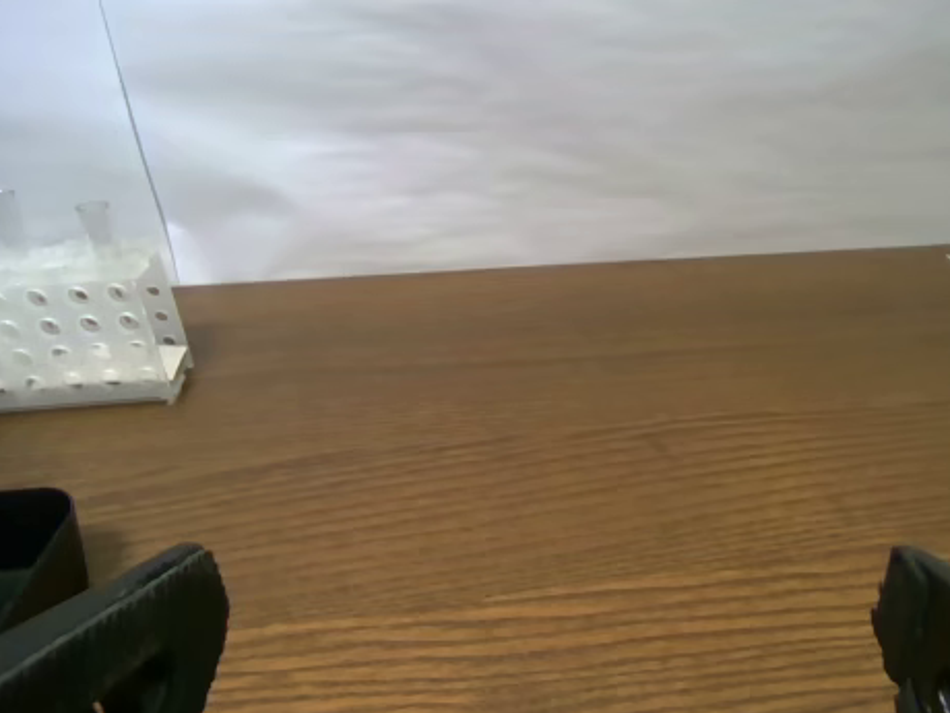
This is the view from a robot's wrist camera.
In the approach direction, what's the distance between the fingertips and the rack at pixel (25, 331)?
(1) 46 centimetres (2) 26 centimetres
(2)
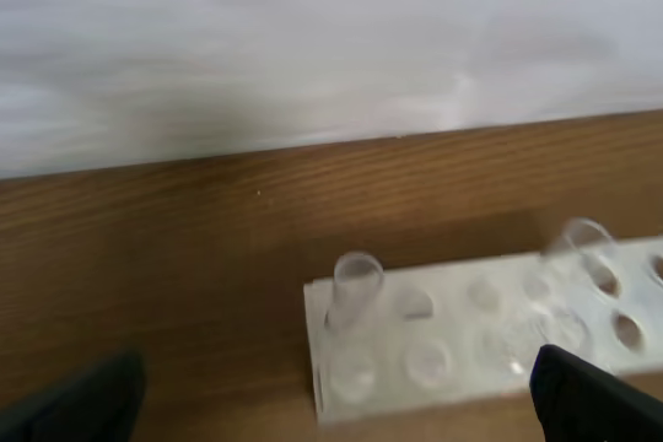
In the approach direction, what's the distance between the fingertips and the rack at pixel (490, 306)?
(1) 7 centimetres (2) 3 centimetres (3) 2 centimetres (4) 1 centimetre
(1)
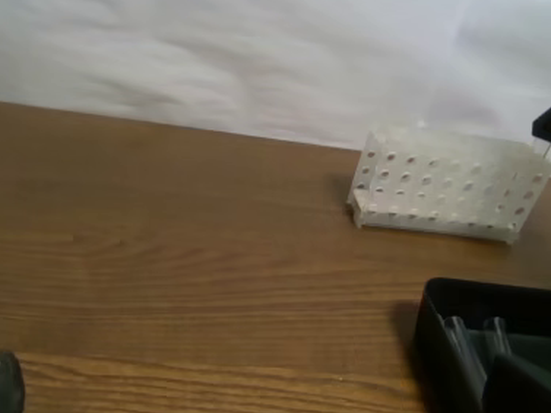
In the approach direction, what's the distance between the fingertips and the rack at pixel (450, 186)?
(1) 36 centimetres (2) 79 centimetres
(1)
